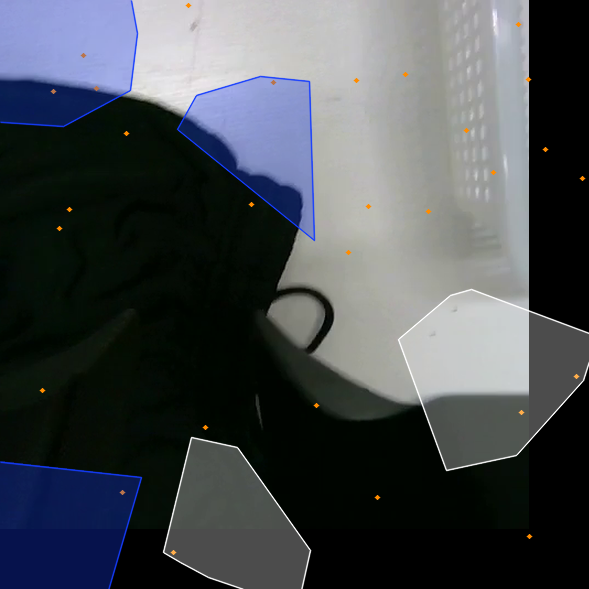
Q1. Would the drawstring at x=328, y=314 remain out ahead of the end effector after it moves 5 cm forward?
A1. Yes

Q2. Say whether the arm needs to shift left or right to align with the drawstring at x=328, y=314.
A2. Right

